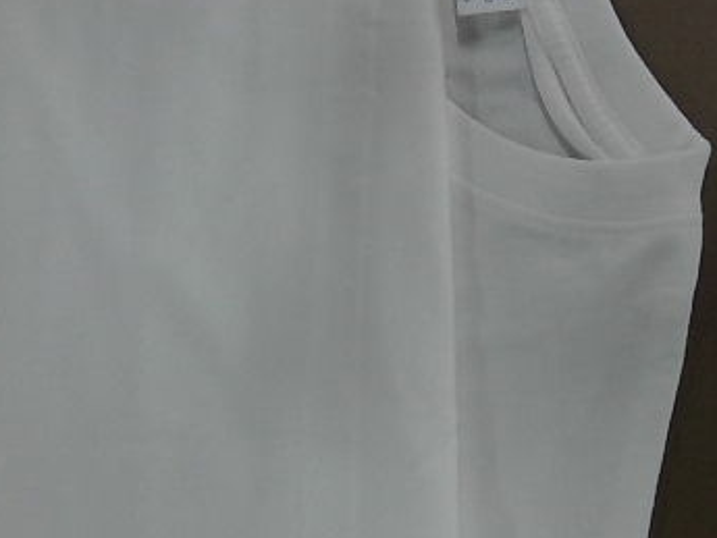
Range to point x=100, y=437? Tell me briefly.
Around 0.363 meters.
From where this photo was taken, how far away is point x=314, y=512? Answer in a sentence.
The depth is 0.327 meters.
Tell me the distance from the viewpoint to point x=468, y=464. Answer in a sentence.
I'd estimate 0.309 meters.
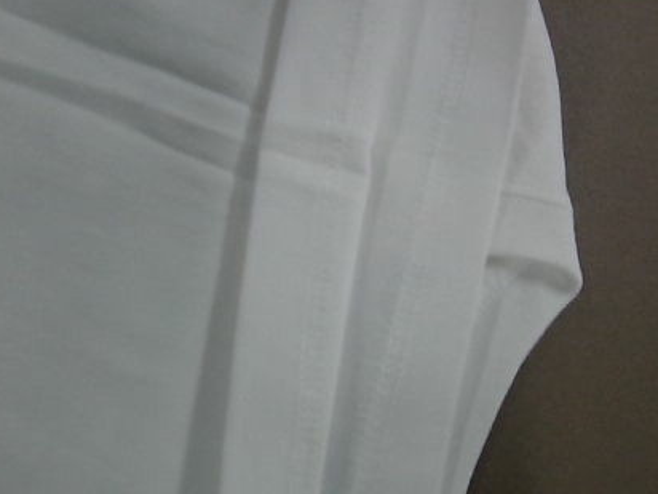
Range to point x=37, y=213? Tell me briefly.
Around 0.189 meters.
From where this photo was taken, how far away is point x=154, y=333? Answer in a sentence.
The depth is 0.185 meters.
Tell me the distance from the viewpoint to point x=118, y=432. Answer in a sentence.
I'd estimate 0.177 meters.
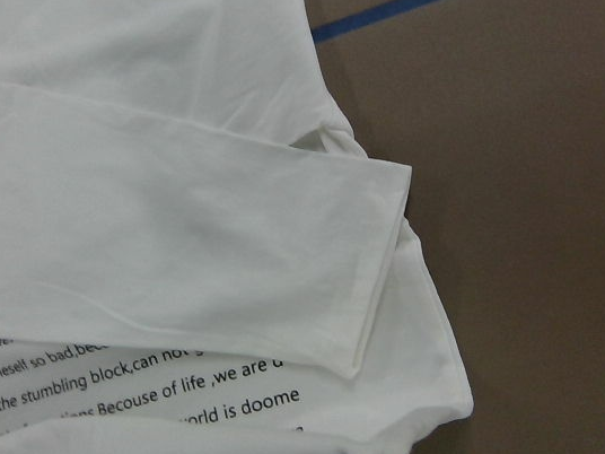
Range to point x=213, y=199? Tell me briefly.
Around 0.343 meters.
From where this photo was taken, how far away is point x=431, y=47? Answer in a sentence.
The depth is 0.318 meters.
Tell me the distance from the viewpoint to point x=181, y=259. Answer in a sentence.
I'd estimate 0.347 meters.
